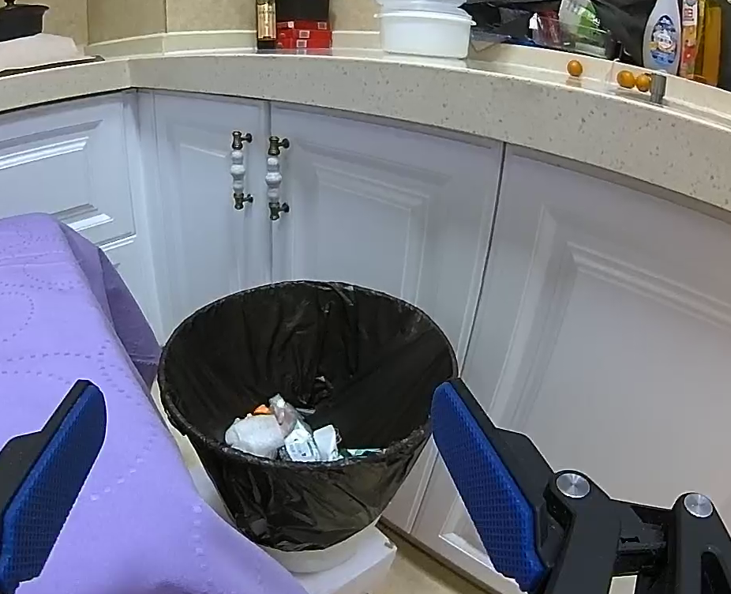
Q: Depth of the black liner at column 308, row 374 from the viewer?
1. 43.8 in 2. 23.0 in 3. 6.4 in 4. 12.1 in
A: 2. 23.0 in
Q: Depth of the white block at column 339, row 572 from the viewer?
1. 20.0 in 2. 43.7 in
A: 1. 20.0 in
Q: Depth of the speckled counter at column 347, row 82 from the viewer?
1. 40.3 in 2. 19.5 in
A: 2. 19.5 in
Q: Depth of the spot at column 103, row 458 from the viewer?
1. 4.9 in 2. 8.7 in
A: 2. 8.7 in
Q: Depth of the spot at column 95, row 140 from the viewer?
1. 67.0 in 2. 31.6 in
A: 2. 31.6 in
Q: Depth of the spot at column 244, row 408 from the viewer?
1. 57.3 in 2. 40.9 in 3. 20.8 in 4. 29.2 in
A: 3. 20.8 in
